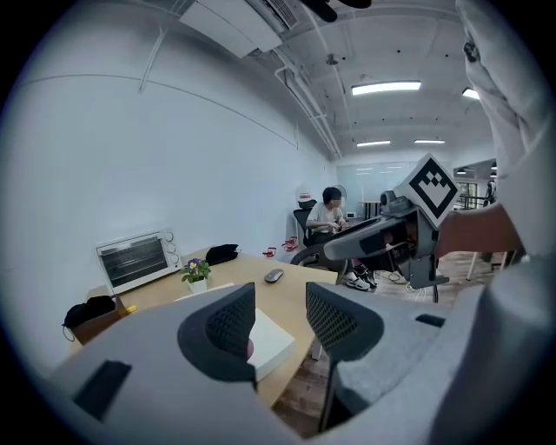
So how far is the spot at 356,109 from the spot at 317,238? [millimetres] 3940mm
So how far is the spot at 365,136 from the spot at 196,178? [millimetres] 5510mm
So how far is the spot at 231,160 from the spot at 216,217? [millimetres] 592mm
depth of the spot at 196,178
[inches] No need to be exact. 36in
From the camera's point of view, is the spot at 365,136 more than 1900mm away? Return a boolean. true
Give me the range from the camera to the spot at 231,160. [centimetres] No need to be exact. 120cm
